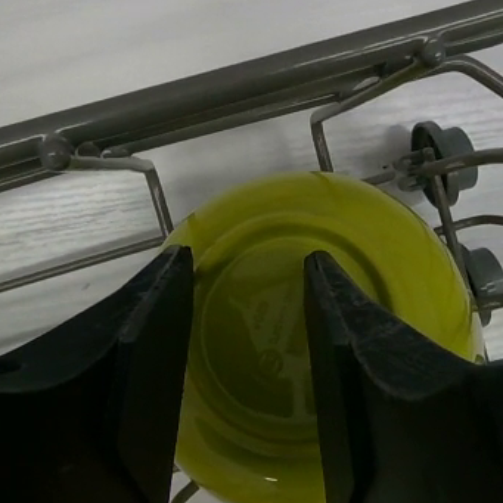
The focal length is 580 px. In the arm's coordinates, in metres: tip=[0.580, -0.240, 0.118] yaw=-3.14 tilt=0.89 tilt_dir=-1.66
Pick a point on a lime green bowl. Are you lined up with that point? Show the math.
Lime green bowl: at (248, 444)
Going straight down, the gripper lands at: (251, 253)
Error right in the image ≈ -0.002 m
Error up in the image ≈ -0.044 m
Image right, in the arm's axes = (cos(yaw), sin(yaw)) = (cos(-3.14), sin(-3.14)) = (-1.000, -0.002)
Image up, in the arm's axes = (-sin(yaw), cos(yaw)) = (0.002, -1.000)
Move = error right * image right + error up * image up = -0.002 * (-1.000, -0.002) + (-0.044) * (0.002, -1.000) = (0.002, 0.044) m
Goal = tip + move = (0.580, -0.240) + (0.002, 0.044) = (0.582, -0.196) m
Length of the move = sqrt(0.002^2 + 0.044^2) = 0.044 m
Lined up (within 0.02 m)? 0.044 >= 0.02, so no
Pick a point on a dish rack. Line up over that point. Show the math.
Dish rack: at (331, 78)
Going straight down, the gripper lands at: (251, 253)
Error right in the image ≈ 0.008 m
Error up in the image ≈ 0.034 m
Image right, in the arm's axes = (cos(yaw), sin(yaw)) = (cos(-3.14), sin(-3.14)) = (-1.000, -0.002)
Image up, in the arm's axes = (-sin(yaw), cos(yaw)) = (0.002, -1.000)
Move = error right * image right + error up * image up = 0.008 * (-1.000, -0.002) + 0.034 * (0.002, -1.000) = (-0.008, -0.034) m
Goal = tip + move = (0.580, -0.240) + (-0.008, -0.034) = (0.572, -0.274) m
Length of the move = sqrt((-0.008)^2 + (-0.034)^2) = 0.035 m
Lined up before moving (within 0.02 m)? 0.035 >= 0.02, so no
